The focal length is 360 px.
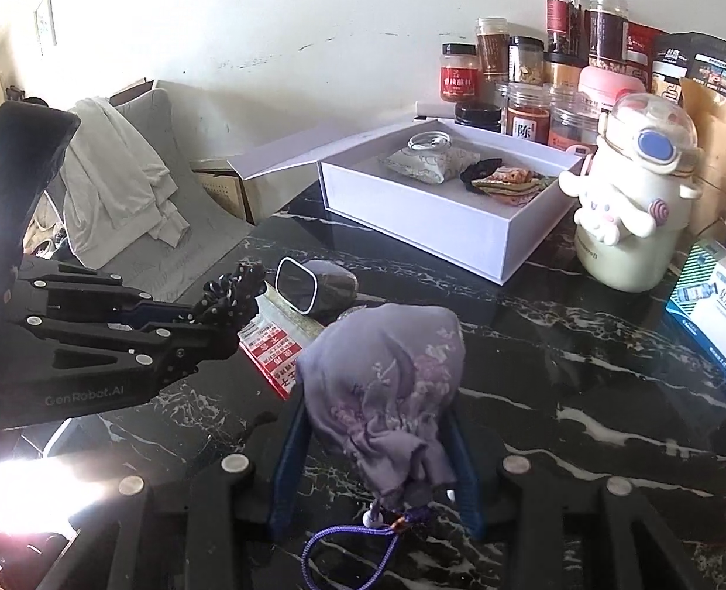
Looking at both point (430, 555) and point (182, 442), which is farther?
point (182, 442)

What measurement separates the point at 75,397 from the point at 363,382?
10.1cm

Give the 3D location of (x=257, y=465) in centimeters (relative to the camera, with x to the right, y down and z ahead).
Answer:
(-2.5, 4.0, 7.6)

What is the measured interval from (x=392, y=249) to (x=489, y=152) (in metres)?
0.242

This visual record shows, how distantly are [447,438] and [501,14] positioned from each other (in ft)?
2.237

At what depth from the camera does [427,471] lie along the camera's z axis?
3.40 inches

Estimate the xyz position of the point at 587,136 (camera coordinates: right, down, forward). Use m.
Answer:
(0.272, -0.196, 0.345)

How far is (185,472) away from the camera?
18.4 cm

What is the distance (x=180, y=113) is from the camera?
3.044 feet

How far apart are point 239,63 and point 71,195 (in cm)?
52.5

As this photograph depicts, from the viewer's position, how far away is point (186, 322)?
0.173m

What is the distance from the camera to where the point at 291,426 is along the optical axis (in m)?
0.090

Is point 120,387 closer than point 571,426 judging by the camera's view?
Yes

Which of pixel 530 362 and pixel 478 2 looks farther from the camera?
pixel 478 2

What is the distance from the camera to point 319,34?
2.041 ft

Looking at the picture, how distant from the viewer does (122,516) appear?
5.2cm

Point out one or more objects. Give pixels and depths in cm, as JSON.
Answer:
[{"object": "lilac embroidered pouch", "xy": [388, 363], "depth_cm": 10.2}]

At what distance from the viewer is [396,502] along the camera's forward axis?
8.4cm
